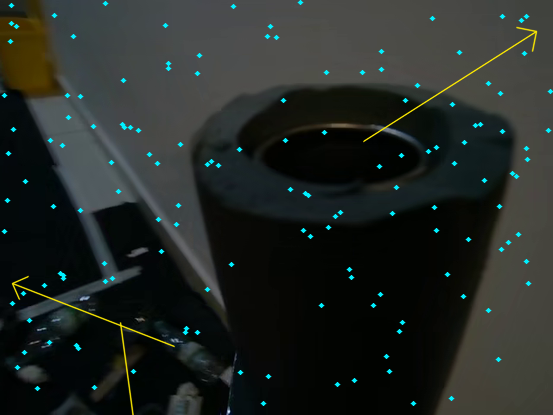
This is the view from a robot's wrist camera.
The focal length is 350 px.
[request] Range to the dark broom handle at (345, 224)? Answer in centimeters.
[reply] ~6 cm
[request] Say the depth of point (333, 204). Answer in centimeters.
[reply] ~6 cm
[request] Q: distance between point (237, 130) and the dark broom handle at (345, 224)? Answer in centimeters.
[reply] ~5 cm
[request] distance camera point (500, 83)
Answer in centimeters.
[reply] ~28 cm
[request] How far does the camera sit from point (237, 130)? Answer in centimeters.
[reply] ~9 cm
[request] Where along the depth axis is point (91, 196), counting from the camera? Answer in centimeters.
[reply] ~111 cm
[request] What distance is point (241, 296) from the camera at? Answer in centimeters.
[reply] ~9 cm
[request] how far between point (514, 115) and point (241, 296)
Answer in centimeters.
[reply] ~29 cm
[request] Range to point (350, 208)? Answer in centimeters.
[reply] ~6 cm
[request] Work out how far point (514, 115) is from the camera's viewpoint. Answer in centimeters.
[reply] ~28 cm
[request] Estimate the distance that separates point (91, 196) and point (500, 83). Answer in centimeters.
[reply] ~113 cm
